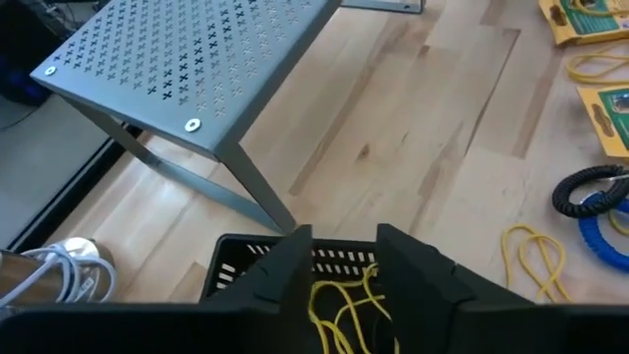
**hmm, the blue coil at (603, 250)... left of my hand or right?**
Right.

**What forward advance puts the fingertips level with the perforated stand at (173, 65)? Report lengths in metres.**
0.128 metres.

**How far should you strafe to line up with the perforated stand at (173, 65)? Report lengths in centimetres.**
Left 10.7 centimetres.

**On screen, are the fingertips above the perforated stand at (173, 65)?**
No.

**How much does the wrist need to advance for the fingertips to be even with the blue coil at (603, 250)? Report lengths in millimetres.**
84 millimetres.

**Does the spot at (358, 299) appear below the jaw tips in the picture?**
Yes.

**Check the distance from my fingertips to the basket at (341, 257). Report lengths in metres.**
0.119 metres.

